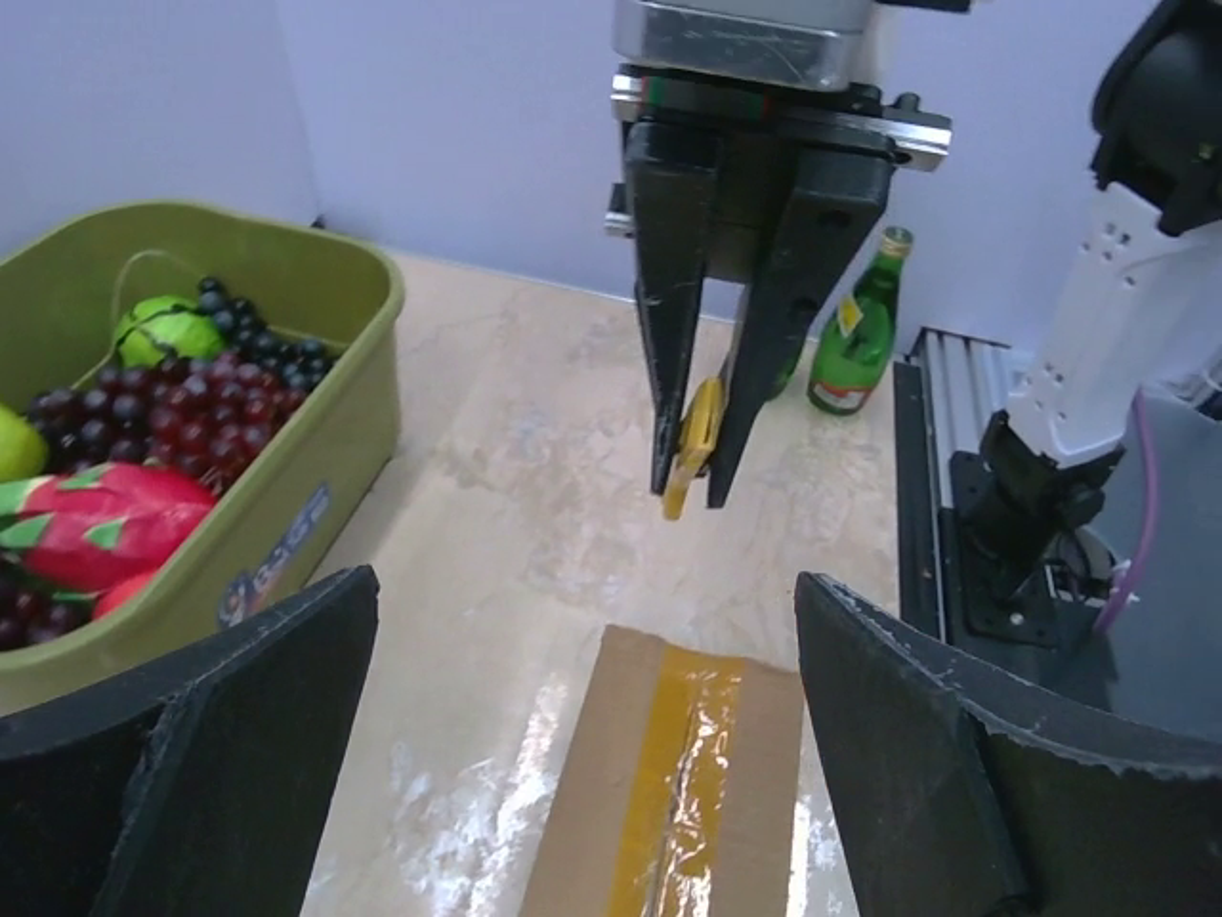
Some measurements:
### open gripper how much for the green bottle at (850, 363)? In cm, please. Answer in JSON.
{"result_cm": 5.6}

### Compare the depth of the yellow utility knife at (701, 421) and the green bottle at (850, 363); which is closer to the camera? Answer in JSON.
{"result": "yellow utility knife"}

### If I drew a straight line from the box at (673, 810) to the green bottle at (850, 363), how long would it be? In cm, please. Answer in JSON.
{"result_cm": 47.6}

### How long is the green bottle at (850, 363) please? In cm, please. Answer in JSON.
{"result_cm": 18.3}

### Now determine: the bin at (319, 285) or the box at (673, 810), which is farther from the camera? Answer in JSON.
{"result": "bin"}

